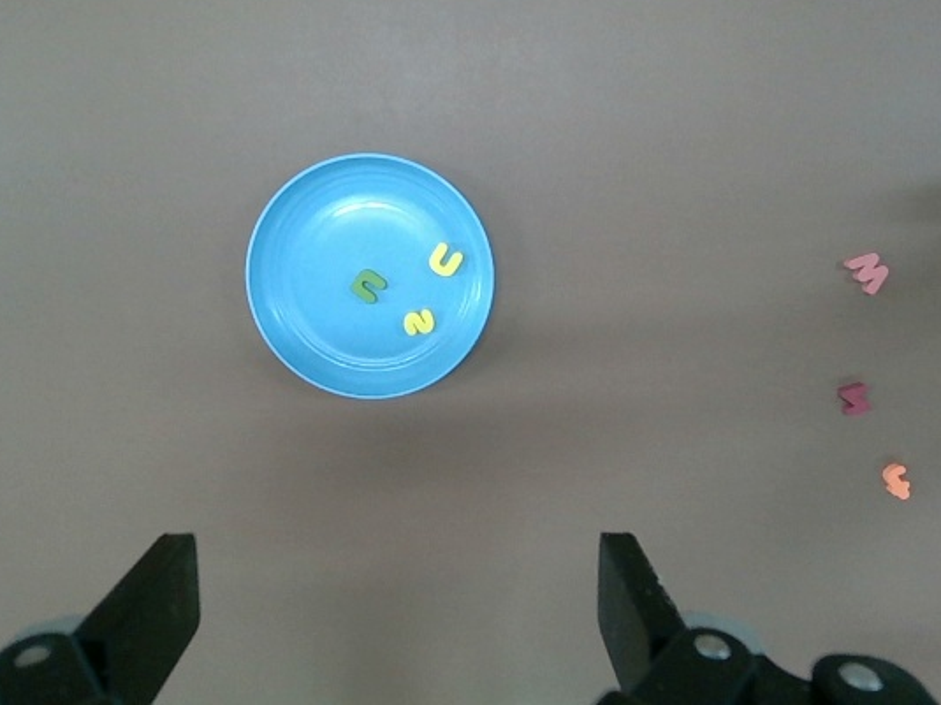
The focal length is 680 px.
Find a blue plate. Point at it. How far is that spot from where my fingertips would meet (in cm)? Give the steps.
Where the fingertips would meet: pixel (400, 548), depth ≈ 16.4 cm
Blue plate: pixel (370, 310), depth ≈ 56.5 cm
Forward = object depth - fingertip depth = 56.5 - 16.4 = 40.1 cm
Right of the fingertips ≈ -5.0 cm
Down from the fingertips ≈ -4.6 cm
Total distance = sqrt(forward^2 + right^2 + down^2) = sqrt(40.1^2 + (-5.0)^2 + (-4.6)^2) = 40.7 cm
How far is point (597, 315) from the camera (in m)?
0.571
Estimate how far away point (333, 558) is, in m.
0.606
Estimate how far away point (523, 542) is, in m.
0.602
